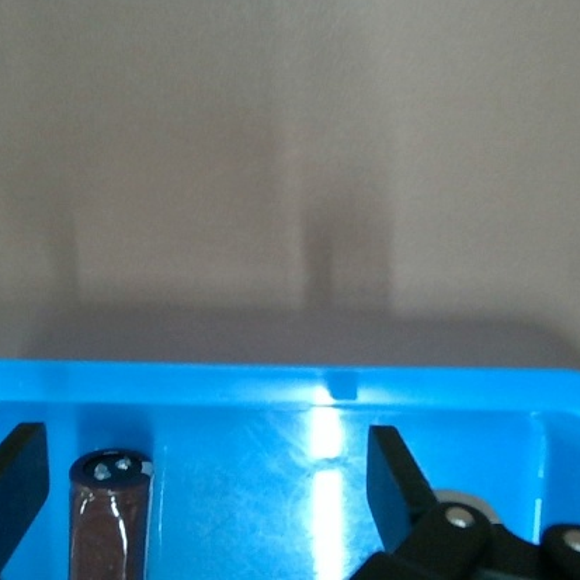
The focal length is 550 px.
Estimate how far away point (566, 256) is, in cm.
19.9
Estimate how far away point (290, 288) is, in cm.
20.3
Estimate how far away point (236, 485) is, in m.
0.210
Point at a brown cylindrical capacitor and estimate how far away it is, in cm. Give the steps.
Position in the image: (111, 480)
Edge pixels: (70, 514), (146, 515)
Size in the image = √((146 - 70)² + (515 - 514)²) = 76 px
Real size ≈ 2.6 cm
Distance = focal length · real size / size in the image = 550 · 2.6 / 76 = 18.8 cm
